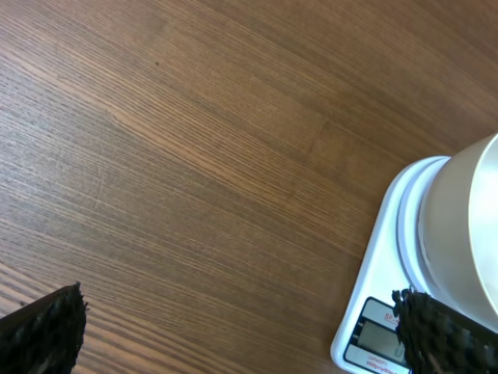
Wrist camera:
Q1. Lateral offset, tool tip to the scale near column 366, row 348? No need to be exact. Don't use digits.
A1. Right: ten centimetres.

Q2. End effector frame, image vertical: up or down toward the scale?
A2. Down.

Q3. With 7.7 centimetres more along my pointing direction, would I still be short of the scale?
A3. Yep.

